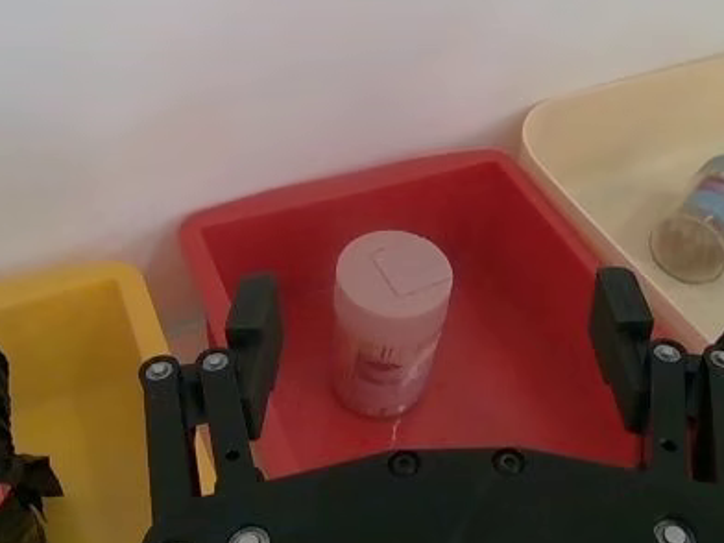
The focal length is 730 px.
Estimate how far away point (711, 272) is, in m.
0.441
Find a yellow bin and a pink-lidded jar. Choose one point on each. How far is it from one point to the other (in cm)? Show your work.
Yellow bin: pixel (74, 327), depth ≈ 31.1 cm
Pink-lidded jar: pixel (394, 277), depth ≈ 30.8 cm
Gap across the image ≈ 13.9 cm
Depth gap = 31.1 - 30.8 = 0.3 cm
Total distance = √(gap across the image² + depth gap²) = √(13.9² + 0.3²) = 13.9 cm
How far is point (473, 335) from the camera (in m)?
0.390
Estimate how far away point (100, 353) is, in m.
0.326
